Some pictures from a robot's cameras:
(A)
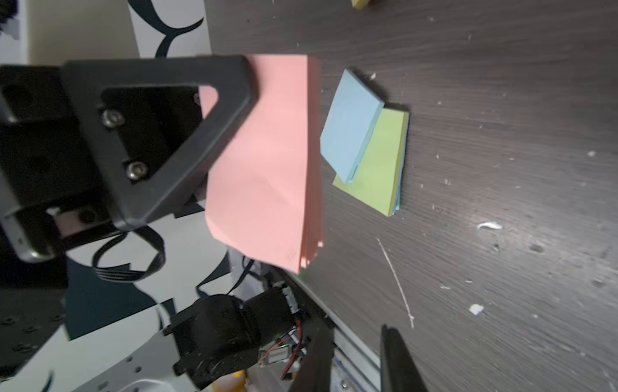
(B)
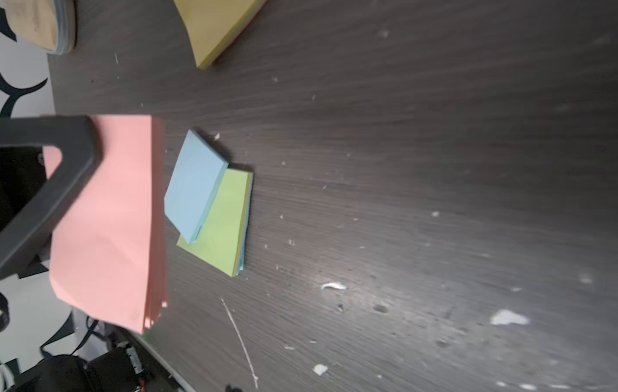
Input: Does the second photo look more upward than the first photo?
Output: yes
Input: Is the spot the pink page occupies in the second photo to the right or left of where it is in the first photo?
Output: left
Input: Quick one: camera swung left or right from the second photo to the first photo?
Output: left
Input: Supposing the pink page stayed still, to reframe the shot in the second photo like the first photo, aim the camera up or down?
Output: down
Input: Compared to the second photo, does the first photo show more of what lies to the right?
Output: no
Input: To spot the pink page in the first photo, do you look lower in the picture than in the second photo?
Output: no
